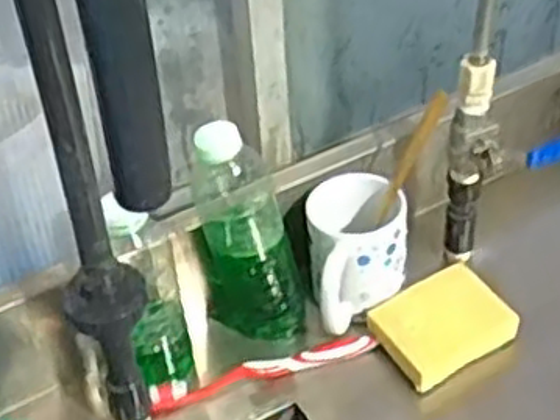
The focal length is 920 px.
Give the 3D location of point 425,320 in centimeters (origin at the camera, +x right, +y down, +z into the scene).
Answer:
(11.7, 8.9, 73.7)

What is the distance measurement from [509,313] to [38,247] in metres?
0.37

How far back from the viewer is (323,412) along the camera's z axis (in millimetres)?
712

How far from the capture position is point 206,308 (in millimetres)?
789

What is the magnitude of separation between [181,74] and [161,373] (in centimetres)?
25.8

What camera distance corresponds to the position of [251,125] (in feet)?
2.72

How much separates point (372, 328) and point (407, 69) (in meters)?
0.27

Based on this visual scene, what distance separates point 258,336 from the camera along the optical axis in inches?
30.12

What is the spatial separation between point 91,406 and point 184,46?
30.7 cm

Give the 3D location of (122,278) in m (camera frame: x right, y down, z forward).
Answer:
(-0.100, 0.044, 0.608)

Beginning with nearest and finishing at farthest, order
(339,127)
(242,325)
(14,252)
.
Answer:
(14,252) < (242,325) < (339,127)

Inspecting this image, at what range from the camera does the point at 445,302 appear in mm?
746

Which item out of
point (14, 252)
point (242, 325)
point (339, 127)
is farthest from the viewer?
point (339, 127)

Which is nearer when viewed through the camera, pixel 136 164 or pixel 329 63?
pixel 136 164

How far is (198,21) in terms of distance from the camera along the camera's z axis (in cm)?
79.2

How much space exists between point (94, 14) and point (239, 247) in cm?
43.8

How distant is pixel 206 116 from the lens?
2.769ft

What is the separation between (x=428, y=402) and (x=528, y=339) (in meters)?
0.14

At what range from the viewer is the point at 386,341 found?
731mm

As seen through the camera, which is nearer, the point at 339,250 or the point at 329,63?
the point at 339,250

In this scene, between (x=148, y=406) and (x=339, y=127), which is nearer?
(x=148, y=406)

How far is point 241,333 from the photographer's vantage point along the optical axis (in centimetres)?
77.1

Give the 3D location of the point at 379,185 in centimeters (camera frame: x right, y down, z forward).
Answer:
(8.3, -2.1, 76.0)
